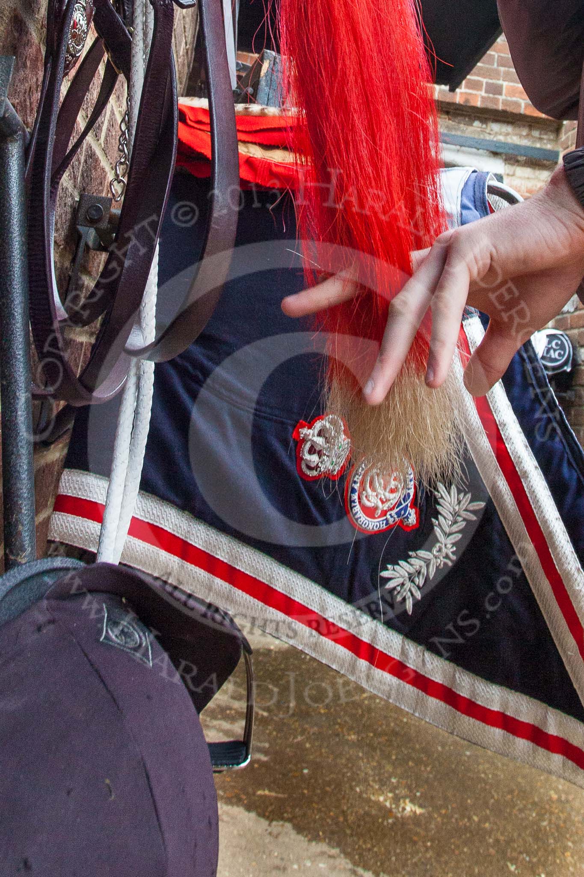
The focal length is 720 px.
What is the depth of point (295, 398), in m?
0.838
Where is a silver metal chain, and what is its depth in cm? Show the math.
Position in the image: (123, 159)
Opposite edges: (117, 202), (128, 97)
Apparent size = √((128 - 117)² + (202 - 97)²) = 106 px
Real size ≈ 9.0 cm
Depth = focal length · real size / apparent size = 720 · 9.0 / 106 = 61.1 cm
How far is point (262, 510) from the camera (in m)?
0.830
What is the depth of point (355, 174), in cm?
54.6
